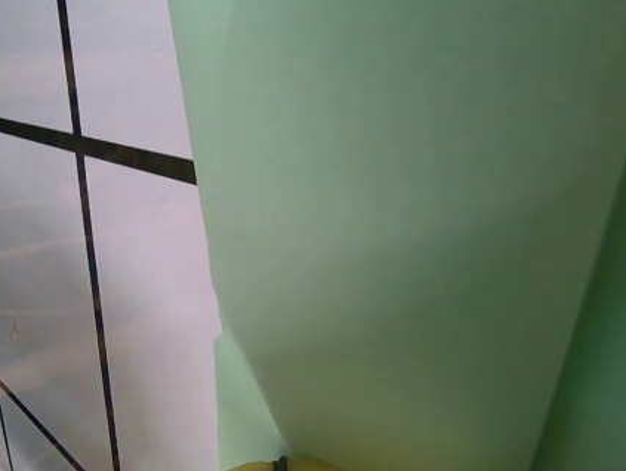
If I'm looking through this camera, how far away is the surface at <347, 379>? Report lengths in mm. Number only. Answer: 81
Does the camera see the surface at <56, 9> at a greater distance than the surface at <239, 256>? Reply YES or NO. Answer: YES.
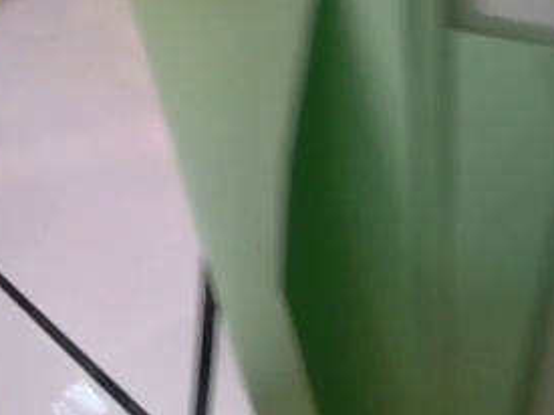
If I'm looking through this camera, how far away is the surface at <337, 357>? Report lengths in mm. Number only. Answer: 91
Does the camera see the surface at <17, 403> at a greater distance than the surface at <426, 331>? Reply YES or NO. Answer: YES.
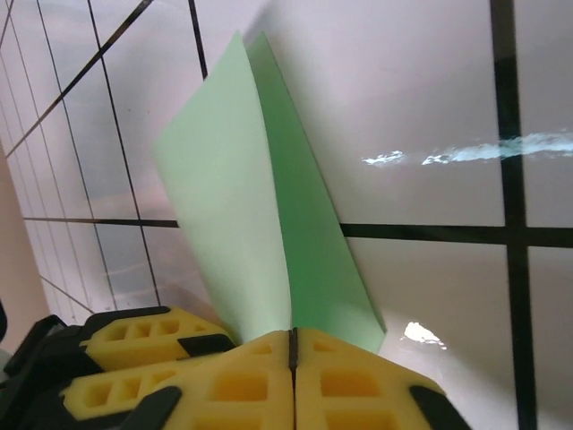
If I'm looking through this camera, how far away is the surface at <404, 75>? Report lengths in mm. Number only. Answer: 81
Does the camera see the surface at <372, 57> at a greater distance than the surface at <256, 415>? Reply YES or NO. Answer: YES.
